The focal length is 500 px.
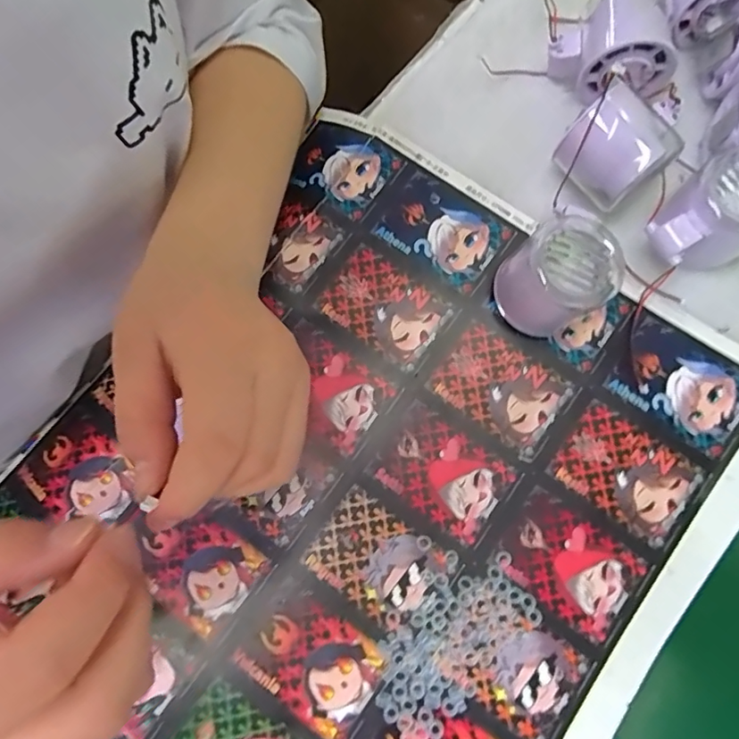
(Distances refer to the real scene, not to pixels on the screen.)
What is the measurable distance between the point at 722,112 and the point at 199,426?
393mm

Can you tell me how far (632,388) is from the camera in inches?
12.59

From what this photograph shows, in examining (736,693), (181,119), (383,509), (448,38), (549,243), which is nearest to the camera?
(181,119)

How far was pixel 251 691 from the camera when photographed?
29.0cm

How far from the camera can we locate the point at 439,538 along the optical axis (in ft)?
1.01

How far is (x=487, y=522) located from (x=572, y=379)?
106 millimetres

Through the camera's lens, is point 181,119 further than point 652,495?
No

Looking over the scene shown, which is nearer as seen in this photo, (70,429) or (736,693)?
(70,429)

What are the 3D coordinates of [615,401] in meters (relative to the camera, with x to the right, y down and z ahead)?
(0.156, 0.020, 0.320)

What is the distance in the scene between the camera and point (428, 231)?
1.137ft

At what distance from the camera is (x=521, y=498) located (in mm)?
313

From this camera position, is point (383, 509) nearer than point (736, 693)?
Yes

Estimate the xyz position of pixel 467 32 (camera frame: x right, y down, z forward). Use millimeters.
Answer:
(74, -256, 383)

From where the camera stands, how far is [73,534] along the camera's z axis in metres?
0.16

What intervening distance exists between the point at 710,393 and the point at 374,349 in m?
0.22

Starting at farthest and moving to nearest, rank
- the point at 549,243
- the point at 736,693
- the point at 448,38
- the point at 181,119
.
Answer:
the point at 736,693, the point at 448,38, the point at 549,243, the point at 181,119

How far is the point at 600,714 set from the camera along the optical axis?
0.28 metres

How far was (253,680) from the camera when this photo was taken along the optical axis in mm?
291

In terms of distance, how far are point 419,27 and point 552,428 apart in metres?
0.84

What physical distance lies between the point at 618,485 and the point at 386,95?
315 millimetres

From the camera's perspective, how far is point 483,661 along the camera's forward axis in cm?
29.3

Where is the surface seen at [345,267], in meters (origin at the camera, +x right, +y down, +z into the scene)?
(-0.016, -0.070, 0.344)

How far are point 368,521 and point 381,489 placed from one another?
0.02m
